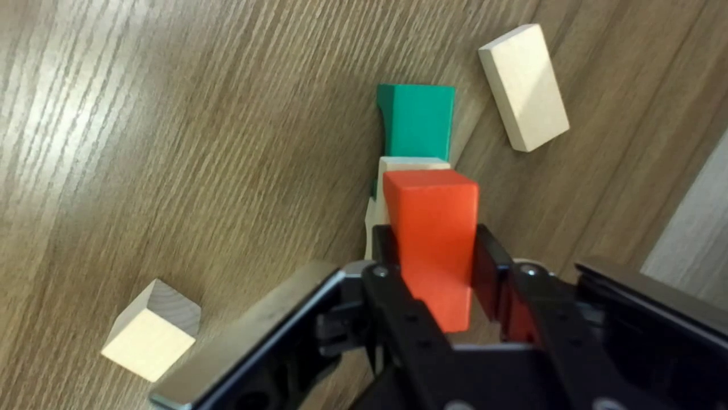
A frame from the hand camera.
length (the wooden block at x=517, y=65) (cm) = 6.1
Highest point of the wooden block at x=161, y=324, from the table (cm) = 2.8
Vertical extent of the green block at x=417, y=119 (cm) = 3.1
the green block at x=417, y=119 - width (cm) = 3.2
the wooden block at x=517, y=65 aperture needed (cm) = 3.1
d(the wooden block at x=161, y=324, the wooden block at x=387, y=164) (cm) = 12.9
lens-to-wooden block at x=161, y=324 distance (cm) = 19.6
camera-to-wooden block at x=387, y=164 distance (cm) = 18.7
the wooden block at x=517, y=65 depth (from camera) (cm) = 21.1
